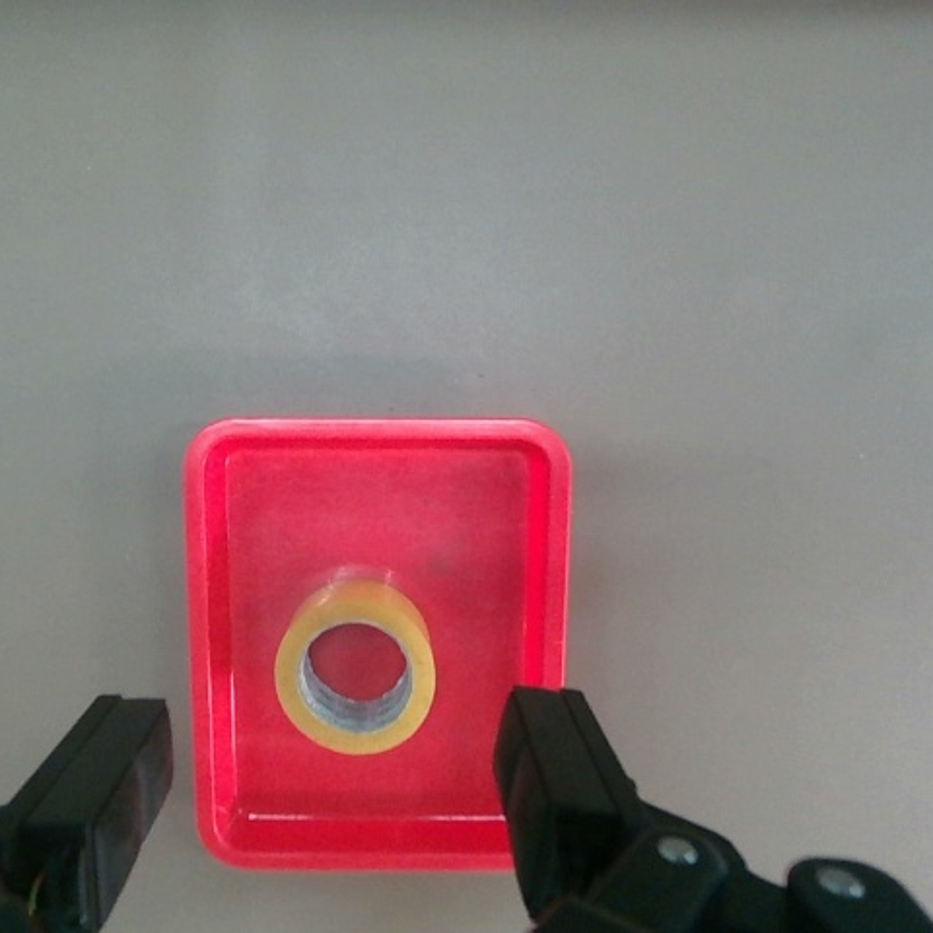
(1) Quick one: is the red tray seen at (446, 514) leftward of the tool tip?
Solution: no
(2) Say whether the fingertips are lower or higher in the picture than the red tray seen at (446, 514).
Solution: lower
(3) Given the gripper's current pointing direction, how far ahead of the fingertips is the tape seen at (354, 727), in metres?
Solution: 0.346m
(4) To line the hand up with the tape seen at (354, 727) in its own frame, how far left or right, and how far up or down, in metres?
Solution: left by 0.009m, down by 0.163m
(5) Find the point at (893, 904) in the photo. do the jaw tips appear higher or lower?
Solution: higher
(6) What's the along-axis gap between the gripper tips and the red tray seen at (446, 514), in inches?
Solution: 15.0in
